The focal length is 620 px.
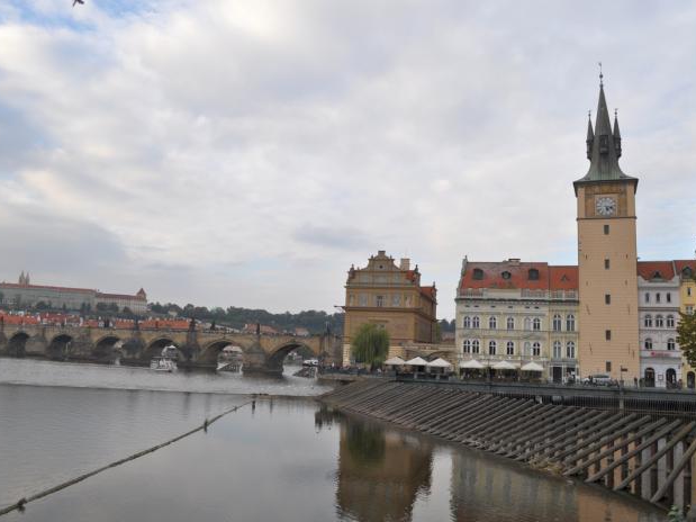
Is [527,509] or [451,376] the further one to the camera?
[451,376]

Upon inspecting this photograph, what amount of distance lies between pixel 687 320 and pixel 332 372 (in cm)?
4406

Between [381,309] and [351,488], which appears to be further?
[381,309]

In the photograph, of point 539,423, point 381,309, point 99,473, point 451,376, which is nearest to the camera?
point 99,473

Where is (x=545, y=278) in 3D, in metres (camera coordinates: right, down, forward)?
(20.03, 1.77, 62.55)

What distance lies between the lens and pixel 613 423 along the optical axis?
97.3ft

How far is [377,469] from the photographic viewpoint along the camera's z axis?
2476 centimetres

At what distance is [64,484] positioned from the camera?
20.5 m

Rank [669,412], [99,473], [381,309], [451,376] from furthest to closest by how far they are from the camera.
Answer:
[381,309]
[451,376]
[669,412]
[99,473]

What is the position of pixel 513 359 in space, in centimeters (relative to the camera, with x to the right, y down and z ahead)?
(1618, 964, 6060)

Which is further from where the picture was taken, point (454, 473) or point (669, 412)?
point (669, 412)

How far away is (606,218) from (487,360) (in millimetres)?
17619

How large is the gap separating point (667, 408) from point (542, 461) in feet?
77.3

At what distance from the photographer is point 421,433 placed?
35.3 m

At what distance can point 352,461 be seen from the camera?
26.5 meters

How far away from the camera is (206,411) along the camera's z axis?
44.2 meters

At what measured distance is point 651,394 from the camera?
45109 mm

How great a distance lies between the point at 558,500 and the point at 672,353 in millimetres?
42149

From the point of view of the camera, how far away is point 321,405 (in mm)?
50455

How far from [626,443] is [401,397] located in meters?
21.8

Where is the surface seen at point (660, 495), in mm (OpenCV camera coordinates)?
(10512, 7886, 20680)

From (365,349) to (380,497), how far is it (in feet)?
150

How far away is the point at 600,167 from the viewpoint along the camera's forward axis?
5968 centimetres
